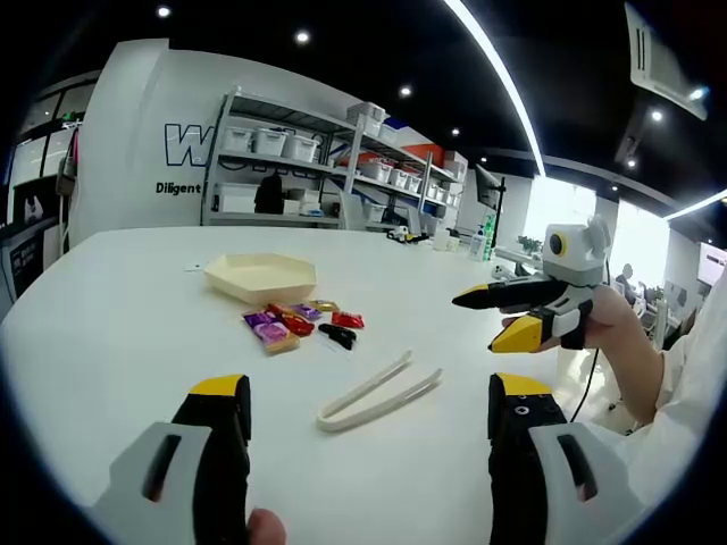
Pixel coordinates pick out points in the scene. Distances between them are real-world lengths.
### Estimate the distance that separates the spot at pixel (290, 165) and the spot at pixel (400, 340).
2282 mm

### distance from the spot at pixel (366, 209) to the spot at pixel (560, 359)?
2991 mm

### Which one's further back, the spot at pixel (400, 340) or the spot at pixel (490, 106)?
The spot at pixel (490, 106)

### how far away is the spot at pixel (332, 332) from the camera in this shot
286 mm

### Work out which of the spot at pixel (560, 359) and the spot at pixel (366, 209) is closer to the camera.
The spot at pixel (560, 359)

